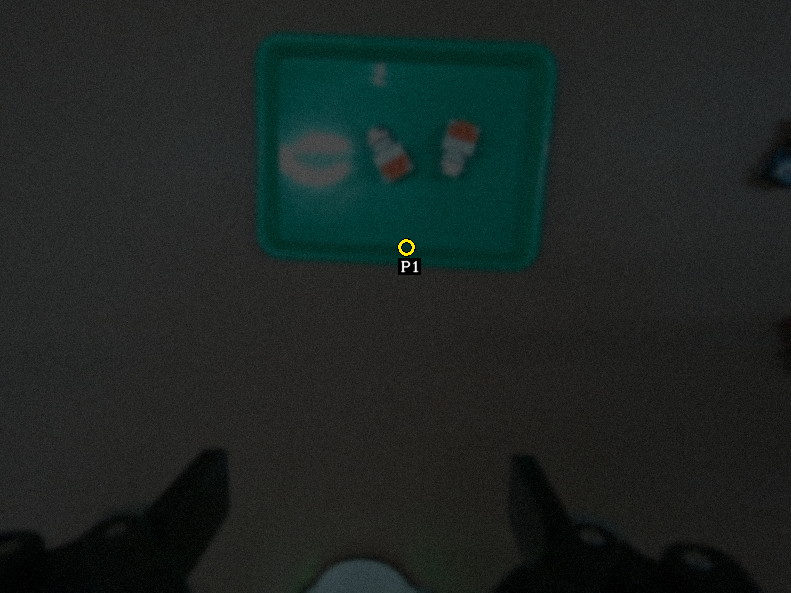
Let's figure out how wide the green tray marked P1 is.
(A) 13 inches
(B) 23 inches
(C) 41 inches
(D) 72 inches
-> A
